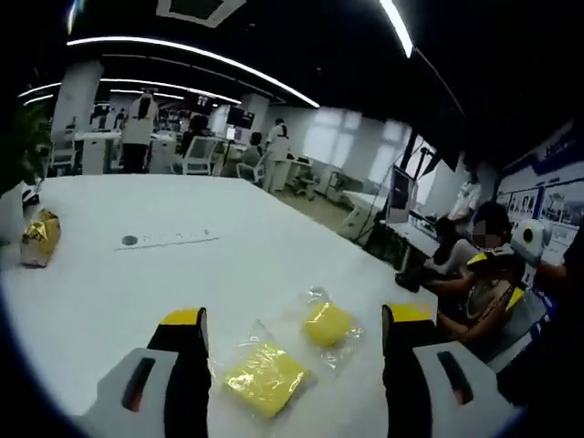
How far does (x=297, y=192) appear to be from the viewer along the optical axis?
479.5 centimetres

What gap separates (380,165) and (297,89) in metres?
2.90

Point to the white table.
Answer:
(137,301)

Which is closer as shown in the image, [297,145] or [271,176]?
[271,176]

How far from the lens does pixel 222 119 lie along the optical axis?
6.10m

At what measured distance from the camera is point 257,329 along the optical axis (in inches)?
10.40

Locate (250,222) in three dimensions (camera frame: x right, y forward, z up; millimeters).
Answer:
(-149, 626, -10)

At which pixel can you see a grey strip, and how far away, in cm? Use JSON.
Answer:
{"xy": [169, 239], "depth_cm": 38.3}

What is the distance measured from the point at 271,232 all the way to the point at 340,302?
1.035 feet

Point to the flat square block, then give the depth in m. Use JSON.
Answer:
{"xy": [265, 377], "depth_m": 0.159}

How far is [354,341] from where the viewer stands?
0.938 feet

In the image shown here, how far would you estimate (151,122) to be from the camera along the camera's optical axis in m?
1.63

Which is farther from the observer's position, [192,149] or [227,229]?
[192,149]

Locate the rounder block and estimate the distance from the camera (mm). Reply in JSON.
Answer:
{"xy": [328, 324], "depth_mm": 266}

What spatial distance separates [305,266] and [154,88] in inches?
263.33

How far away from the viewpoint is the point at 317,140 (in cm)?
536.3

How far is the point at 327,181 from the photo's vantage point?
503.6 cm

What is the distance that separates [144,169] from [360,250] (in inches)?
114.48

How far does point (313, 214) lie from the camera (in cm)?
363.5

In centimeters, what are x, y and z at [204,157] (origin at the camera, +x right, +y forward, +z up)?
(-128.5, 242.5, 87.4)

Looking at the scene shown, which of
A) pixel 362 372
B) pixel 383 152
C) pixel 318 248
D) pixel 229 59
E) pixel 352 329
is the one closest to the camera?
pixel 362 372
